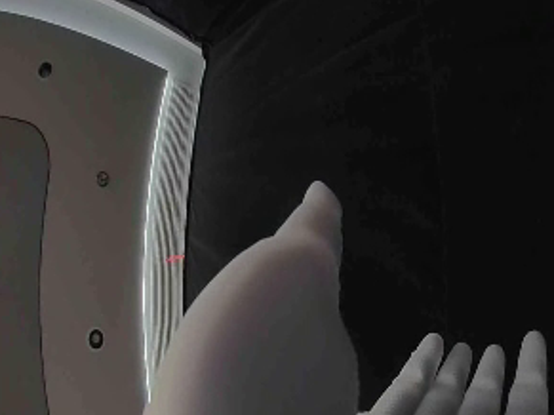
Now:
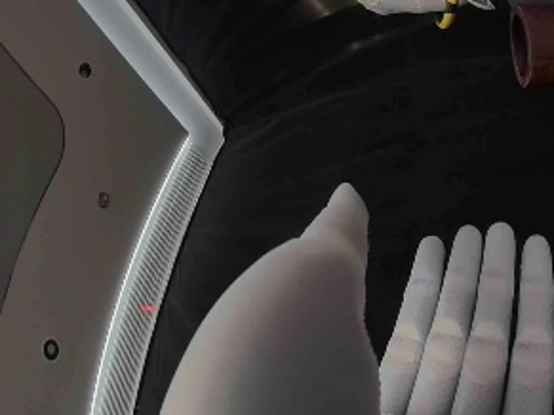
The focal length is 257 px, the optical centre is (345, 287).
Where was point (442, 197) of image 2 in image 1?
[453, 76]
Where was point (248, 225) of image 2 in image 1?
[252, 144]
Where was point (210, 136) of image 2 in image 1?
[190, 63]
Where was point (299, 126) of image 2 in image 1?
[284, 23]
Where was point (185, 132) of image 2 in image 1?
[163, 71]
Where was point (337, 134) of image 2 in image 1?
[328, 22]
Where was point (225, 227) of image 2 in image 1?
[229, 152]
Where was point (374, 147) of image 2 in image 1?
[370, 29]
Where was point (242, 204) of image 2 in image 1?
[241, 123]
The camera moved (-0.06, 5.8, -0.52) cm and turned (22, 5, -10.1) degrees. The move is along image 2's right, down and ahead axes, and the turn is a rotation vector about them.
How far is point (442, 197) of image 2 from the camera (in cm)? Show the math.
In image 1: (453, 76)
Lens distortion: too large to triangulate
Depth by eye ≈ 67.2 cm
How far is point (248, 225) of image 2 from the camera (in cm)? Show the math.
In image 1: (252, 144)
Lens distortion: too large to triangulate
Depth by eye ≈ 102.1 cm
